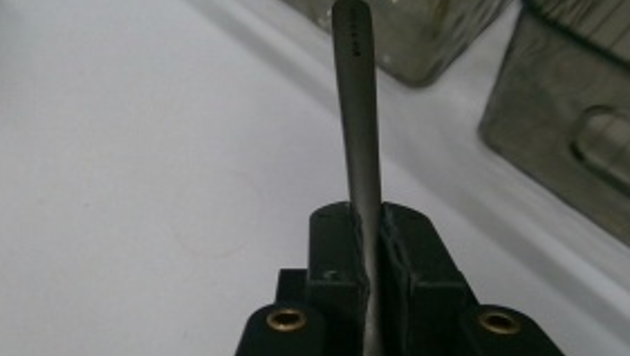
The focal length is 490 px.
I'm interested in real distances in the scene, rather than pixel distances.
spatial distance the spot at pixel x=487, y=283 to the spot at pixel x=63, y=292: 17 centimetres
the spot at pixel x=21, y=354 z distance from camera: 19 centimetres
camera-to-spot at pixel x=113, y=166 distance: 22 centimetres
depth at the spot at pixel x=487, y=283: 18 centimetres
est. distance the spot at pixel x=328, y=272 to the spot at pixel x=113, y=166: 17 centimetres
the spot at pixel x=328, y=272 camera distance: 8 centimetres
the spot at pixel x=5, y=207 vs the spot at pixel x=561, y=171 nearer: the spot at pixel x=561, y=171
